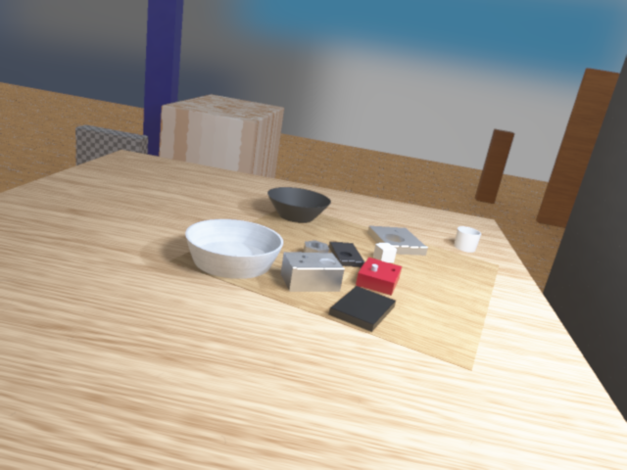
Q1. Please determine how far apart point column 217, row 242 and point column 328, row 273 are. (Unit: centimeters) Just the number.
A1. 20.7

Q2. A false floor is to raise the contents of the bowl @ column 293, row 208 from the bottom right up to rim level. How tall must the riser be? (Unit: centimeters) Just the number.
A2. 4.0

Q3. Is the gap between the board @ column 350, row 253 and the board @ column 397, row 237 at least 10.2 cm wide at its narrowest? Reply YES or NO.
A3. NO

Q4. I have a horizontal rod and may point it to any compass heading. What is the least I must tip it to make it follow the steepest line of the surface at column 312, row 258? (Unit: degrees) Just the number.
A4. 1

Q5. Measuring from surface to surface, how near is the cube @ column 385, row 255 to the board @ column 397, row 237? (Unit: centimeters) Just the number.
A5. 1.5

